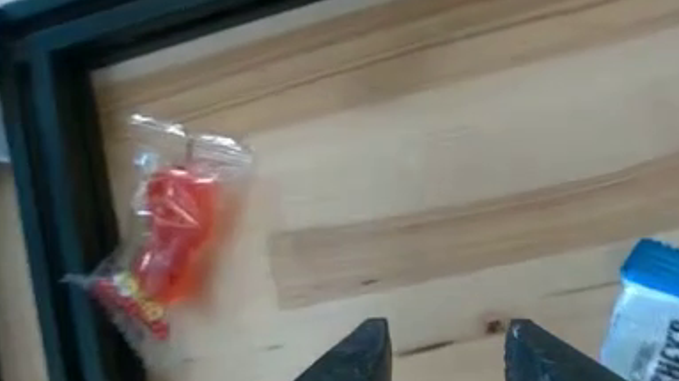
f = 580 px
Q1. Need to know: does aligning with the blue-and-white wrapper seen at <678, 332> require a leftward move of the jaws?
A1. no

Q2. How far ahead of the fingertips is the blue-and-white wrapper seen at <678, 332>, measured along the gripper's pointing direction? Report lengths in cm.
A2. 4.2

